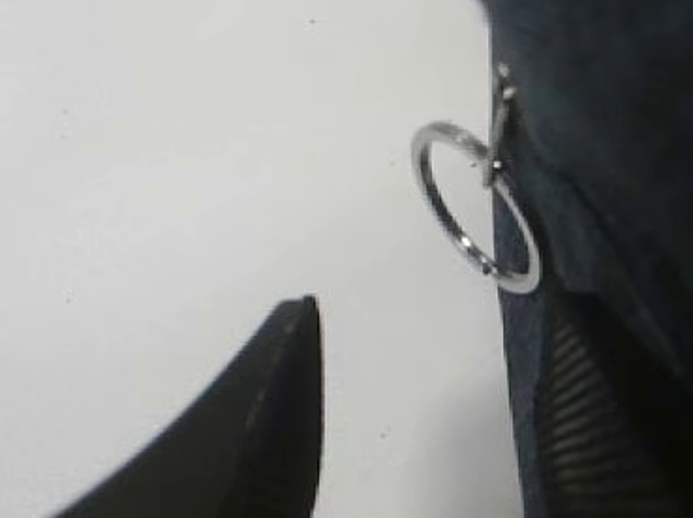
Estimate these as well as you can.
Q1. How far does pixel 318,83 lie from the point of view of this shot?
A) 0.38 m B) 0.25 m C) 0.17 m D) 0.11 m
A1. B) 0.25 m

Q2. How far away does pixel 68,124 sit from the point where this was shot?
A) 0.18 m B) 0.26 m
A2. B) 0.26 m

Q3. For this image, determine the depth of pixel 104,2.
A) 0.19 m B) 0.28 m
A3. B) 0.28 m

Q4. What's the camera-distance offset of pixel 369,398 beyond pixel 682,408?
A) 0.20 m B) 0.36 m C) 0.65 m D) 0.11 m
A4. D) 0.11 m

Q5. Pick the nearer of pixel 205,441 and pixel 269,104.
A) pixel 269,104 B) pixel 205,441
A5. B) pixel 205,441

